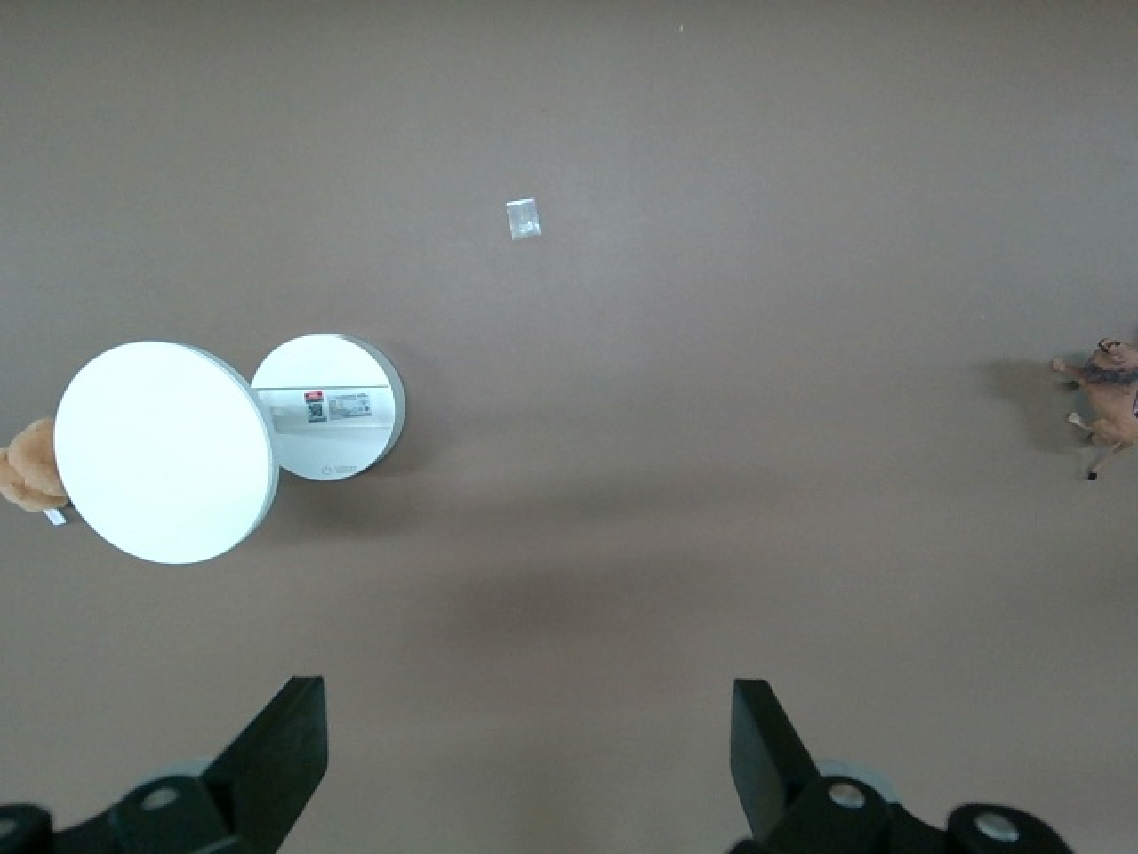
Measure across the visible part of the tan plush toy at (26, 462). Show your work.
Actual size ≈ 6.7 cm
Edge pixels: (21, 432), (36, 511)
Apparent size = √((36 − 21)² + (511 − 432)²) = 80 px
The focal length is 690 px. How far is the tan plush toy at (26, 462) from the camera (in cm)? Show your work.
Depth = focal length × actual size / apparent size = 690 × 6.7 / 80 = 57.8 cm
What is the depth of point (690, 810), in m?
0.637
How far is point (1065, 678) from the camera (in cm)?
62.3
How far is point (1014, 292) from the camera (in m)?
0.574
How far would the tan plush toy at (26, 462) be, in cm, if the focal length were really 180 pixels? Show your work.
Depth = focal length × actual size / apparent size = 180 × 6.7 / 80 = 15.1 cm
